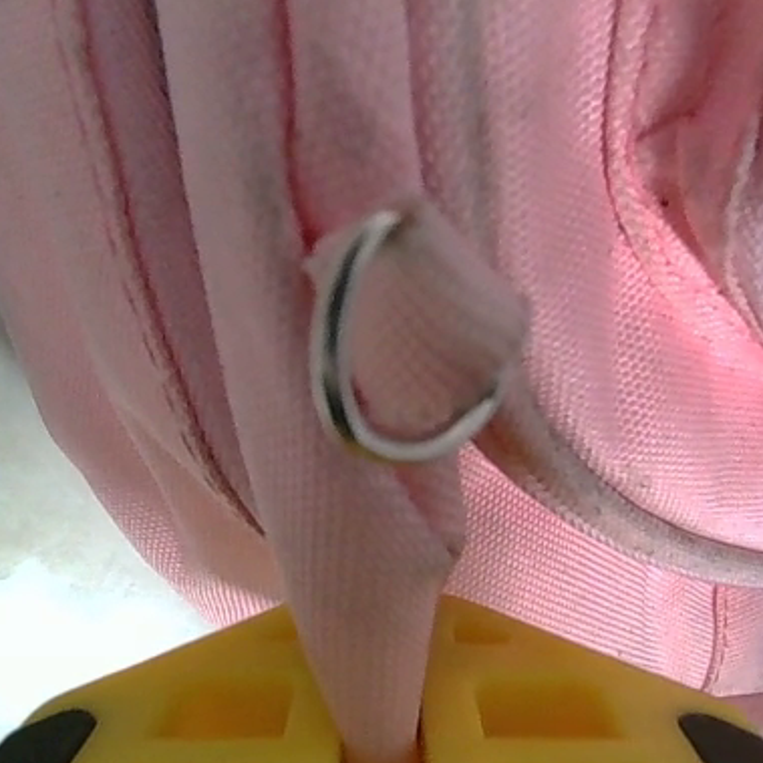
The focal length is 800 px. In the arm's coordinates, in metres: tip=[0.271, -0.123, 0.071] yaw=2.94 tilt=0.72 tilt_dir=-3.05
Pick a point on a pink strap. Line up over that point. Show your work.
Pink strap: pixel (353, 556)
Where the gripper would land: (164, 466)
Offset right in the picture: about -0.016 m (measured parallel to the ground, though from here the point appears right of the landing spot)
Offset up in the picture: about 0.023 m (measured parallel to the ground, though from here the point appears below the landing spot)
Picture right, in the arm's axes = (cos(yaw), sin(yaw)) = (cos(2.94), sin(2.94)) = (-0.980, 0.200)
Picture up, in the arm's axes = (-sin(yaw), cos(yaw)) = (-0.200, -0.980)
Move = offset right * picture right + offset up * picture up = -0.016 * (-0.980, 0.200) + 0.023 * (-0.200, -0.980) = (0.011, -0.026) m
Target = tip + move = (0.271, -0.123) + (0.011, -0.026) = (0.282, -0.149) m
Distance to move = sqrt(0.011^2 + (-0.026)^2) = 0.028 m
Already lined up (within 0.02 m)? 0.028 >= 0.02, so no
